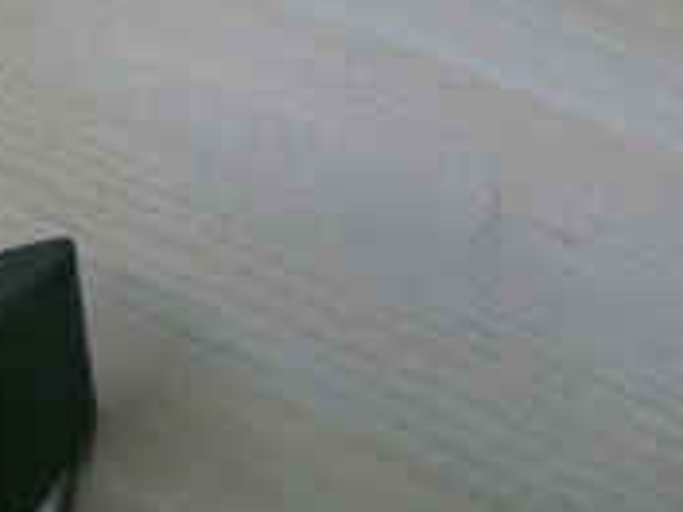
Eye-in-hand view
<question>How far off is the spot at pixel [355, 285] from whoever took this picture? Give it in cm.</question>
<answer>10.7 cm</answer>
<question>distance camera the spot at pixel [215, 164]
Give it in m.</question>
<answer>0.116 m</answer>
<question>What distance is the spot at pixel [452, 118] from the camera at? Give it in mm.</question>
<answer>115 mm</answer>
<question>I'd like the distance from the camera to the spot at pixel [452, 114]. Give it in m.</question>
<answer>0.116 m</answer>
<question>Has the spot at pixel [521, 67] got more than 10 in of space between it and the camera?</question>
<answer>No</answer>
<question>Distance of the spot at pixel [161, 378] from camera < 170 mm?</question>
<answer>Yes</answer>
